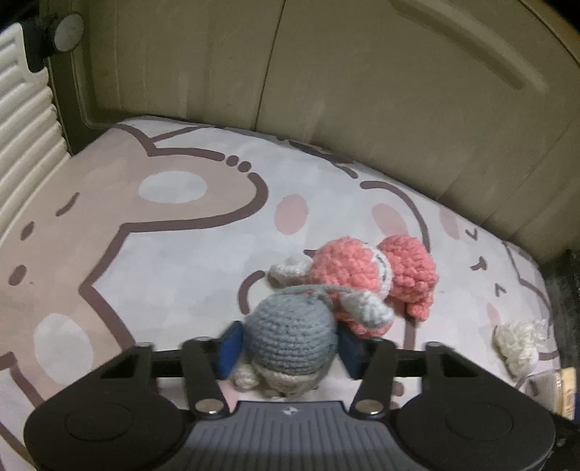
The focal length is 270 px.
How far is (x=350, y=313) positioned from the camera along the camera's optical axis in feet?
0.419

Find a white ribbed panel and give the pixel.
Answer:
(22, 127)

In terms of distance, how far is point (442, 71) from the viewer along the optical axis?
18.6 centimetres

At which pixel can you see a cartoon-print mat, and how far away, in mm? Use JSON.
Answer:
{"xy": [163, 272], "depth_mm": 184}

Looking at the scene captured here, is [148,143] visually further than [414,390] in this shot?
Yes

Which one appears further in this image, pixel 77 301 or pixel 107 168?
pixel 107 168

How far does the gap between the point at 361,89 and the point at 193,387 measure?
29.0 cm

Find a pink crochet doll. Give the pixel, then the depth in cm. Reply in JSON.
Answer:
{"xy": [348, 275], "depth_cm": 15.5}

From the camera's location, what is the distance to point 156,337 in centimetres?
15.8

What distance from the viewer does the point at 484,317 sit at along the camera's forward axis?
0.777ft

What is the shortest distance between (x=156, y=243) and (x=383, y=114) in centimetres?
26.0

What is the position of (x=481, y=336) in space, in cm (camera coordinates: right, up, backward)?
(20.0, -7.6, -22.2)

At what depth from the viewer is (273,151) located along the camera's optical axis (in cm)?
27.7

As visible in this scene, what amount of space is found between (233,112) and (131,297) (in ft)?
0.783

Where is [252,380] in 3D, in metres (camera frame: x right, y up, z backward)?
(-0.021, -0.069, -0.147)

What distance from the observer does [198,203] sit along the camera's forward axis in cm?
22.4

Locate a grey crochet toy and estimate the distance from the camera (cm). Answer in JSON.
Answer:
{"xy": [290, 333], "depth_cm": 12.4}

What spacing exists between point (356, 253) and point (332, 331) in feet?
0.171

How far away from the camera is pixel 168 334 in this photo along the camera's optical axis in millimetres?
161

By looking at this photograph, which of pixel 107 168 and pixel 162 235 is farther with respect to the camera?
pixel 107 168

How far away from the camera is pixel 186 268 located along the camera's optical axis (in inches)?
7.47
